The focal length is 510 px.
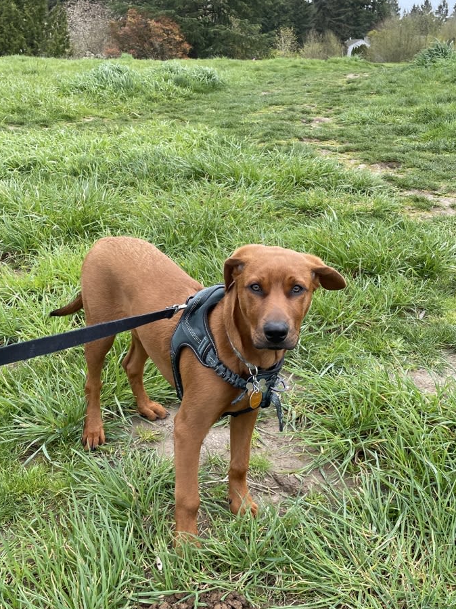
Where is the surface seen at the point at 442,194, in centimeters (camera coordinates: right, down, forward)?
(259, -132, 612)

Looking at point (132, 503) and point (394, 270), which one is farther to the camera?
point (394, 270)

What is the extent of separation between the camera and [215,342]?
213 centimetres

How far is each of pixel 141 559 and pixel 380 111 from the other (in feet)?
32.3

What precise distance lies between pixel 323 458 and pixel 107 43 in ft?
115

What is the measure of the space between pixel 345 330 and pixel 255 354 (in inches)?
67.3

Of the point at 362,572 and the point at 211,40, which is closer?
the point at 362,572

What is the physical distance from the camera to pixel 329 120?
32.4 ft

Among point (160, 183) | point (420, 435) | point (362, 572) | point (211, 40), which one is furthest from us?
point (211, 40)

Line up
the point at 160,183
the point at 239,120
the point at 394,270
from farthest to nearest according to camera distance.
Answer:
the point at 239,120 > the point at 160,183 > the point at 394,270

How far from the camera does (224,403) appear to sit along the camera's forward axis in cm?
210

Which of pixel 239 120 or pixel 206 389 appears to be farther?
pixel 239 120

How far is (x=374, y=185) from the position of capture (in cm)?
600

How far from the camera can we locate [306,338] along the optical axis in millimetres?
3584

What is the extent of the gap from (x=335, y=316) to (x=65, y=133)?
225 inches

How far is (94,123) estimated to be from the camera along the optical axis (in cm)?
899

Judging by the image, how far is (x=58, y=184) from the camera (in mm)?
5541

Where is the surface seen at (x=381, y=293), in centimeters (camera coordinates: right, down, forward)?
(119, -8, 394)

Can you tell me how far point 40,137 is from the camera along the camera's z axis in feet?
23.8

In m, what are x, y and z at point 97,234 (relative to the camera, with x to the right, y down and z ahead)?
(-1.23, -0.65, 4.84)

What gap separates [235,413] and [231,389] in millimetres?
199

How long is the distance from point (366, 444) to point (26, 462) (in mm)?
1789

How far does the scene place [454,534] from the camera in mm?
2103
